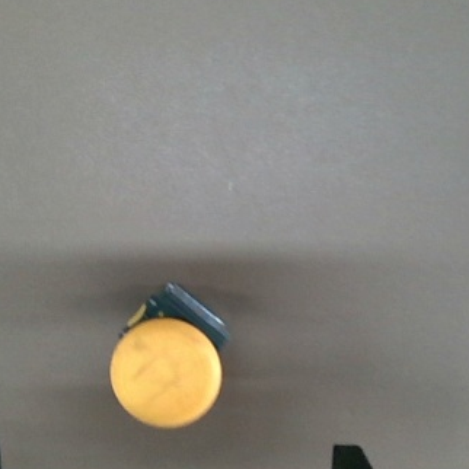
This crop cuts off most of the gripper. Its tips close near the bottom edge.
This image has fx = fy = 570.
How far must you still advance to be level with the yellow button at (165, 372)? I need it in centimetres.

3.4 cm.

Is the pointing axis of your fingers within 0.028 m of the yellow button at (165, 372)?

Yes.

